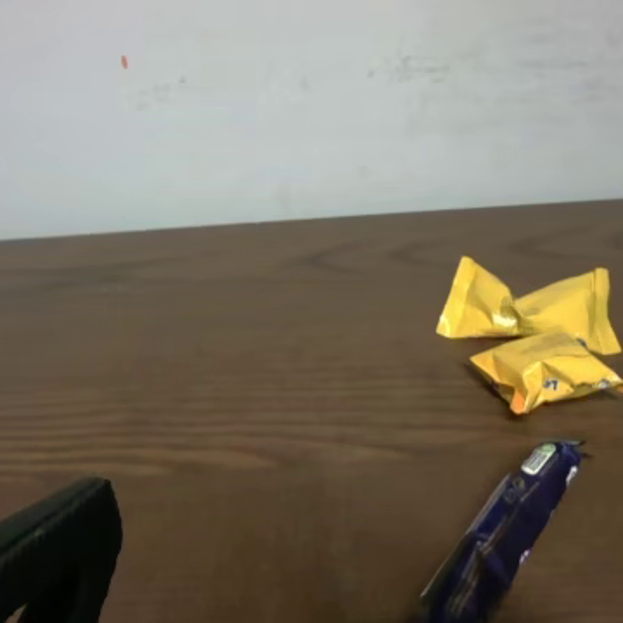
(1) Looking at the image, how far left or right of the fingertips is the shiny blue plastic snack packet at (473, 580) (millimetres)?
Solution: right by 41
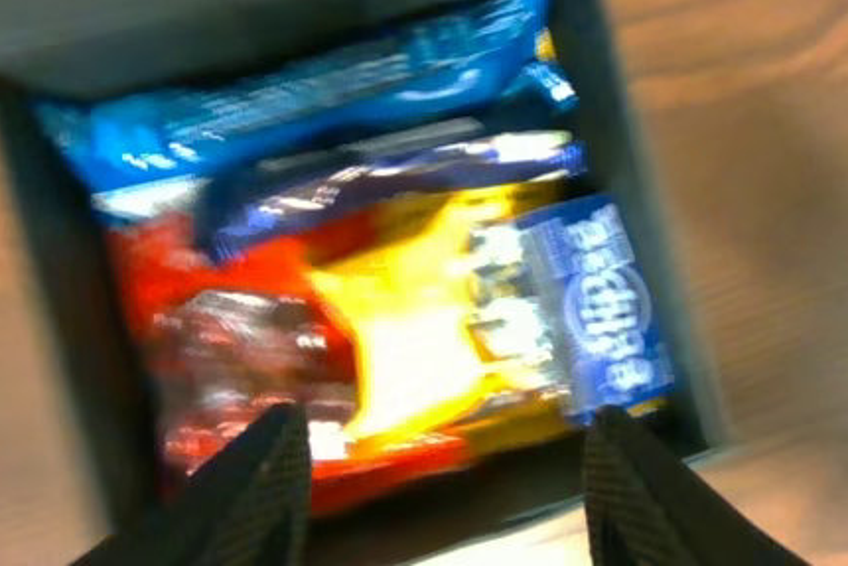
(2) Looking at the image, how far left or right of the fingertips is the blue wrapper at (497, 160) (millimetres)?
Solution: right by 20
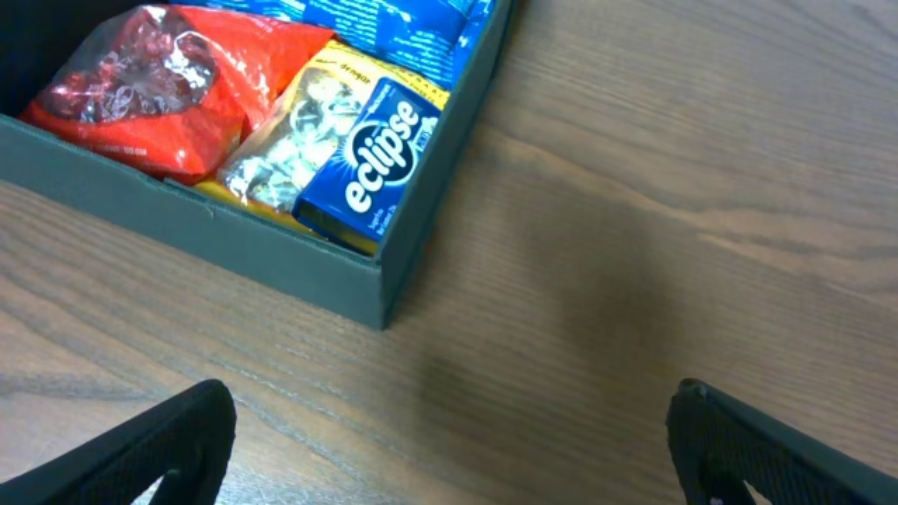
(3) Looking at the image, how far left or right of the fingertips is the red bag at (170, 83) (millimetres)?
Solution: left by 127
